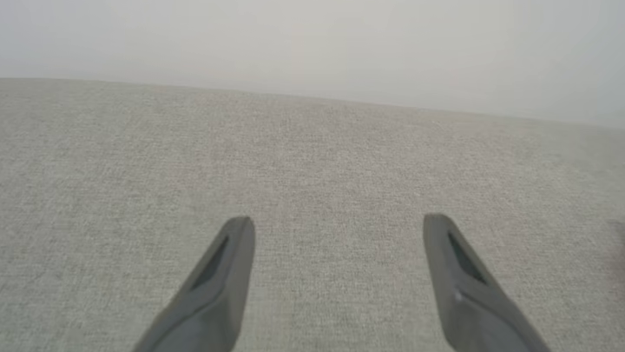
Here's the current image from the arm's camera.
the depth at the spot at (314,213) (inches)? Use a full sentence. In this image, the depth of the spot at (314,213) is roughly 10.0 in.
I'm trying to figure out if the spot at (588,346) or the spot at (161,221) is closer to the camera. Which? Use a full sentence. Between the spot at (588,346) and the spot at (161,221), the lens is nearest to the spot at (588,346).
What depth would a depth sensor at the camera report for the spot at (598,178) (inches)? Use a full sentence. Seen from the camera, the spot at (598,178) lies at a depth of 12.4 in.
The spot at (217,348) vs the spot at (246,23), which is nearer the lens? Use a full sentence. Comparing the spot at (217,348) and the spot at (246,23), the smaller distance from the camera belongs to the spot at (217,348).
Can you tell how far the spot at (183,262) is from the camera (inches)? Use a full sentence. Measured from the camera, the spot at (183,262) is 8.6 in away.
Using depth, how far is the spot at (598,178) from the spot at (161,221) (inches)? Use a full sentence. The vector from the spot at (598,178) to the spot at (161,221) has a length of 12.5 in.
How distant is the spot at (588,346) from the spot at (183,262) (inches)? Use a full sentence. The distance from the spot at (183,262) to the spot at (588,346) is 8.0 in.
